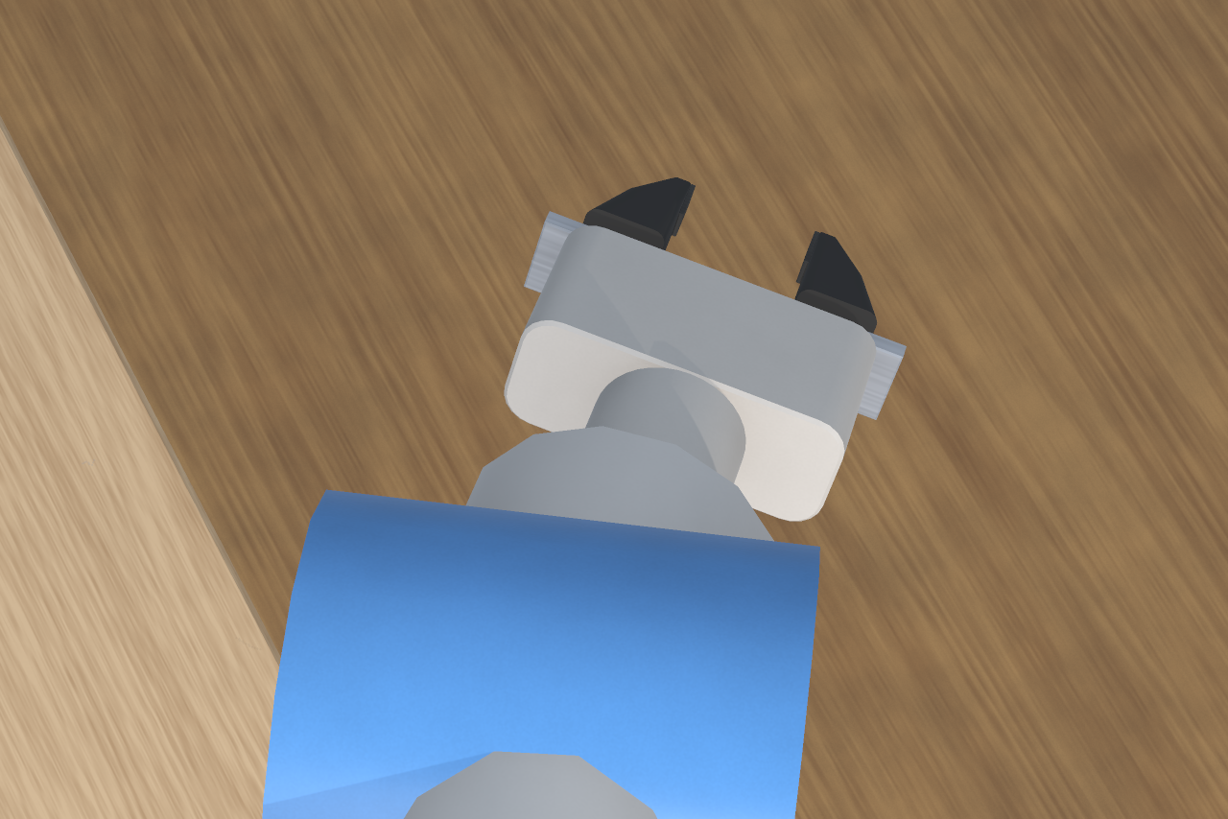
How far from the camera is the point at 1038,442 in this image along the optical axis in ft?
6.368

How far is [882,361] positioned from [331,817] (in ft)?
0.799

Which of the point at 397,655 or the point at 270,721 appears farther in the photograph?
the point at 270,721

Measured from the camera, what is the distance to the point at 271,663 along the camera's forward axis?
3.438 ft

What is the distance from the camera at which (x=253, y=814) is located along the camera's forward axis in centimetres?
102.8

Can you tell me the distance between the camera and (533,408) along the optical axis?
0.906 m

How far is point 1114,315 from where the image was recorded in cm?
197.4

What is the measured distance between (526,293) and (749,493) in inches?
42.42

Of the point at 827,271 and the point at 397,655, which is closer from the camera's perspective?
the point at 397,655

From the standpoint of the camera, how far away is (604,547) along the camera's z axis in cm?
78.0

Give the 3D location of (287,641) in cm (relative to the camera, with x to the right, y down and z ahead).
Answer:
(-7.2, 5.1, 75.6)

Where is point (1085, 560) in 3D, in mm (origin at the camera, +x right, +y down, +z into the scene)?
(264, 84, 1912)

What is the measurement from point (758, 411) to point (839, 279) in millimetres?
66

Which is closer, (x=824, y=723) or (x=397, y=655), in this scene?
(x=397, y=655)

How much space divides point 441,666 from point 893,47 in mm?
1334

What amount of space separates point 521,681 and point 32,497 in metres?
0.357

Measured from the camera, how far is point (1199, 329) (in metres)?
1.970

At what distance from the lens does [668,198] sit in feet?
3.110

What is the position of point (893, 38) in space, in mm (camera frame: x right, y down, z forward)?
(167, -222, 2046)

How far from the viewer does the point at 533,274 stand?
0.939 meters

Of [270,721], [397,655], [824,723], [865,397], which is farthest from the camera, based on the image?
[824,723]

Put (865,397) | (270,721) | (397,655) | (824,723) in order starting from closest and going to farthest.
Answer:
1. (397,655)
2. (865,397)
3. (270,721)
4. (824,723)

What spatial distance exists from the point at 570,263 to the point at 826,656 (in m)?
1.003
